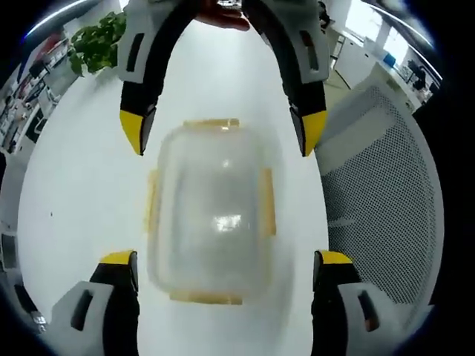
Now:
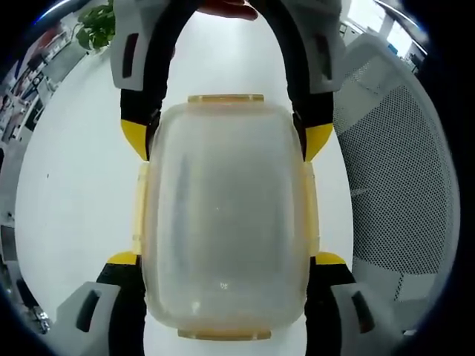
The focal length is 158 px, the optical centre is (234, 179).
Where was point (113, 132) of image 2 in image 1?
[110, 188]
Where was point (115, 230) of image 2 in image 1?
hidden
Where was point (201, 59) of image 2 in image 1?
[192, 105]
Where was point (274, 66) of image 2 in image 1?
[268, 115]
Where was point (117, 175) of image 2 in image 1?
[120, 236]
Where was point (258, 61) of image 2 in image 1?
[252, 109]
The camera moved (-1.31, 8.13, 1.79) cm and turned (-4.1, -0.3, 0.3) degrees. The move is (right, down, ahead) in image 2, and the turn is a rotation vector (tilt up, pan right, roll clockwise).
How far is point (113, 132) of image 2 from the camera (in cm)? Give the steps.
Match in image 1: (110, 188)
Lens distortion: too large to triangulate
Depth ~ 19.7 cm
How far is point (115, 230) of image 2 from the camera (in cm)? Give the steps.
Match in image 1: hidden, so can't triangulate
Depth ~ 15.1 cm
